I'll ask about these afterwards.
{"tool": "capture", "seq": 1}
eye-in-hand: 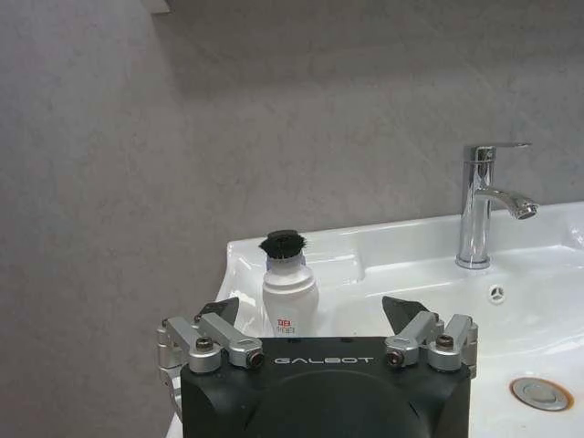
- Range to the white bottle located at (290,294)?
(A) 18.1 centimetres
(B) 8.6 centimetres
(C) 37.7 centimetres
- C
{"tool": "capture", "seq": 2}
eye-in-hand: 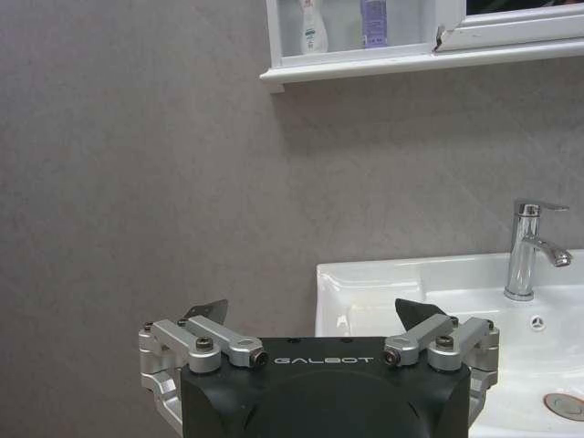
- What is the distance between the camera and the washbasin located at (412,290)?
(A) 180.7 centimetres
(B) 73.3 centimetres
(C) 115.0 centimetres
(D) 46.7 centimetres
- B
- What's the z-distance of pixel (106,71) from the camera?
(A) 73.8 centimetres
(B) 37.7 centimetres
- A
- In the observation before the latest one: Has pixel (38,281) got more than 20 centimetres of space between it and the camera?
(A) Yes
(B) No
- A
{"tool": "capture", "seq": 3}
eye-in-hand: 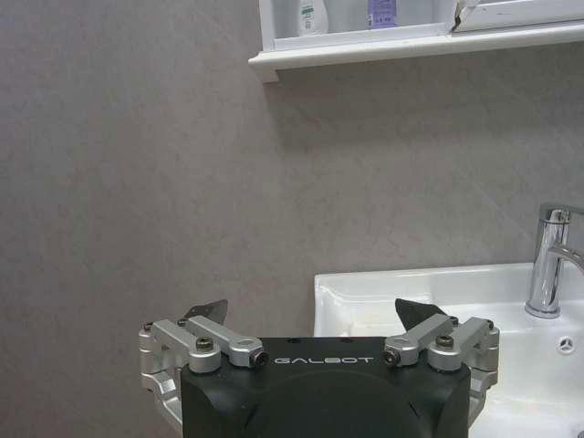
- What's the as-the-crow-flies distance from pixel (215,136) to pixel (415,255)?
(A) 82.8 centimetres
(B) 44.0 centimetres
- B
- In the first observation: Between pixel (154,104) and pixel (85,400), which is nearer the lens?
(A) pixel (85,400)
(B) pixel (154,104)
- B
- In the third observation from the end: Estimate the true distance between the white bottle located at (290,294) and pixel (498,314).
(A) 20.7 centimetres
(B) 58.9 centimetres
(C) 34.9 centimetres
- C
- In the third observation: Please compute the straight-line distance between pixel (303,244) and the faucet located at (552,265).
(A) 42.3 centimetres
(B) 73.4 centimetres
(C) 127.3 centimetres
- A
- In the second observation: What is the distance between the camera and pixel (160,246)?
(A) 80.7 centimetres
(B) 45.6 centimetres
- A
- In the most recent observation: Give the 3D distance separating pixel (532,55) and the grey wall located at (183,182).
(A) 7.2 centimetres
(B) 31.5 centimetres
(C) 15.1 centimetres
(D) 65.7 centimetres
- D
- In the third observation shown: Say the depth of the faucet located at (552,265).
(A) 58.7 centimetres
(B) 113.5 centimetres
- A
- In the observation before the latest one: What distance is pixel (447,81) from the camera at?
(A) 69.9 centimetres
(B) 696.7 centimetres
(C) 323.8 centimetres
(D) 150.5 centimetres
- A
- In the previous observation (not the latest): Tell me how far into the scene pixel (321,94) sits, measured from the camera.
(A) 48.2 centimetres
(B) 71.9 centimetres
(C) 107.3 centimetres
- B
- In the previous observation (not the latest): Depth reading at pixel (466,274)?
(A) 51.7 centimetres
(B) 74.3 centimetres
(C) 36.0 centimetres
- B
